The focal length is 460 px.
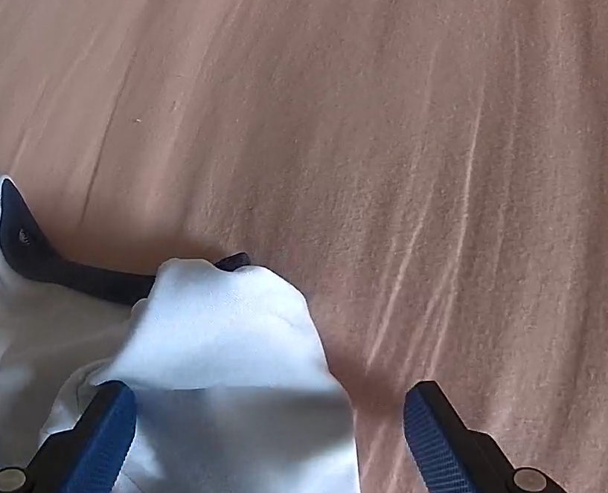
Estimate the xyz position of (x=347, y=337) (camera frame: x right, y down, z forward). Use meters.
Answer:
(0.013, 0.026, 0.131)

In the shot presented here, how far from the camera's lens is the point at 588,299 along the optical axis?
0.361ft

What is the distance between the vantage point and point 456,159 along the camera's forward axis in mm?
133

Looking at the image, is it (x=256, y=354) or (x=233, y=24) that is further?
(x=233, y=24)

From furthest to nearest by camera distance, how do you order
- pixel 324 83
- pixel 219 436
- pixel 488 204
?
pixel 324 83, pixel 488 204, pixel 219 436

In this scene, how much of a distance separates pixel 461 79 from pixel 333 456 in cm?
12.0

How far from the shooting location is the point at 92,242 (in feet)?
0.57

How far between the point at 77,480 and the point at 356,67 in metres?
0.15

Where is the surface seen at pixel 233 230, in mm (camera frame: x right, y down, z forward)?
(-24, -5, 154)

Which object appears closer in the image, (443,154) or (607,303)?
(607,303)

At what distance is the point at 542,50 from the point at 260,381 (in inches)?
5.41

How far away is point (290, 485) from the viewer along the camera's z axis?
0.329ft

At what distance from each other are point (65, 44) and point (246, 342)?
0.21 metres

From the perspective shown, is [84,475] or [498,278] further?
[498,278]

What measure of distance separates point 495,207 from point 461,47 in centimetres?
5.8

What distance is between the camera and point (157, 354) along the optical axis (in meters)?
0.11

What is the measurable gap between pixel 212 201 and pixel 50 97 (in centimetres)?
12.7

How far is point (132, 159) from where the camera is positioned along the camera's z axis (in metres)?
0.18

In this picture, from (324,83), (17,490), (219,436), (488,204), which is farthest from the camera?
(324,83)

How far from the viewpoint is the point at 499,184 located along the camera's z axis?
12.6 centimetres

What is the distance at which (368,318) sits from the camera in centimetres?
13.1

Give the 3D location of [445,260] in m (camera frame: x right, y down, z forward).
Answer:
(0.040, 0.004, 0.127)

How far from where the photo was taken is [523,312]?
0.380ft
